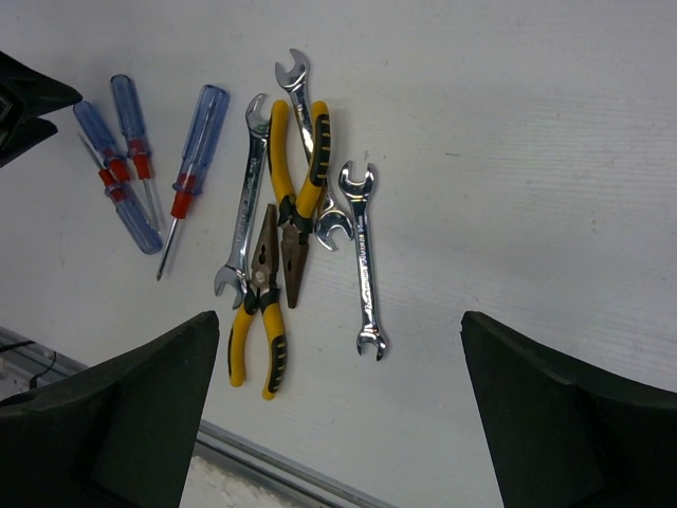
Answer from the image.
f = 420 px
Input: Looking at this frame, how far are the fingertips from the long wrench seen at <231, 274>? Give it in millimetres. Format: JSON
Output: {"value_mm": 240}
Input: Relative to where the hand is now, is the pliers seen at <261, 295> left or right? Format: JSON
Output: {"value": "left"}
Input: how far left-right is the blue-handled screwdriver seen at <215, 100> relative to the hand
Give it in millimetres. Format: JSON Positive means left.
Output: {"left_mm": 103}
